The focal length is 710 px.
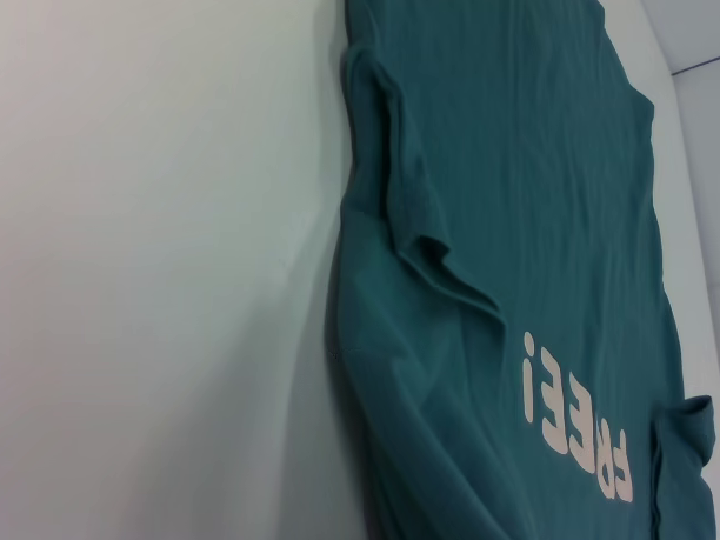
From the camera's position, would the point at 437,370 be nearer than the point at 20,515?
No

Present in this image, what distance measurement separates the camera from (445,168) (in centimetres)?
33.5

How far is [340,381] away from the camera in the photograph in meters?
0.231

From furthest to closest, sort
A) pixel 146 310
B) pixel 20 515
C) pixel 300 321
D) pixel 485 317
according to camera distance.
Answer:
1. pixel 485 317
2. pixel 300 321
3. pixel 146 310
4. pixel 20 515

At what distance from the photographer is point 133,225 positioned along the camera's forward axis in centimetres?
17.4

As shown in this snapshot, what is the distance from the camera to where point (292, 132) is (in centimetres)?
24.1

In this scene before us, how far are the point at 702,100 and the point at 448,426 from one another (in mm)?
1034

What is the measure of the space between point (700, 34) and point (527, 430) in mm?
944

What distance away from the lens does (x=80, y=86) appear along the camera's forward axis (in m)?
0.171

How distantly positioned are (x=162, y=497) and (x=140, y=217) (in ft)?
0.219

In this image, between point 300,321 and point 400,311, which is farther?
point 400,311

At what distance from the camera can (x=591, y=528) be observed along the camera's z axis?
386mm

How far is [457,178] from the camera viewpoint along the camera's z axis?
34.5cm

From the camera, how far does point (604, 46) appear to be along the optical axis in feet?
2.344

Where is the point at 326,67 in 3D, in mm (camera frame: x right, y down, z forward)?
(-13, -76, 269)

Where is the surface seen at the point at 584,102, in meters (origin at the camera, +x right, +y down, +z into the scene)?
(0.185, -0.138, 0.598)

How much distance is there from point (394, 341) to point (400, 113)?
0.086 metres

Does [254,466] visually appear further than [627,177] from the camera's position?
No

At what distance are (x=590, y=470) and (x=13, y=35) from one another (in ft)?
1.190

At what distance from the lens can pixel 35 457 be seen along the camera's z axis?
14.1 cm

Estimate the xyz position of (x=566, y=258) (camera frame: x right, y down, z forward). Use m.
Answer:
(0.132, -0.008, 0.462)

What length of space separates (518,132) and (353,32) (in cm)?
18.2

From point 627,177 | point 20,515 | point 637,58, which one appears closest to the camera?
point 20,515
